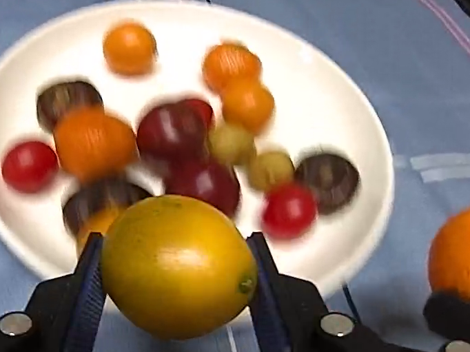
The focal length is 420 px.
Does the lemon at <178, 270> exceed the width that fits between gripper fingers opened to 83 mm? Return JSON.
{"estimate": false}
Moving the white plate at <320, 105> toward the dark fruit at <205, 180>: is that a move to the left or to the right in this view? Return JSON.
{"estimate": "left"}
The spot occupied by the lemon at <178, 270> is where the dark fruit at <205, 180> needs to end up; what move in the camera's left/right, up/down and forward/back directions gets it there? (in millimetres) Positive means right and down and forward. Return JSON.
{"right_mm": -14, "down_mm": 10, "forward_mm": -109}
Hey, in this wrist-cam shot, is the white plate at <320, 105> down or up from the lemon? Return JSON.
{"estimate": "up"}
What is the depth of the white plate at <320, 105> relative to the lemon, as seen from the camera: closer or farther? Return JSON.
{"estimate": "farther"}
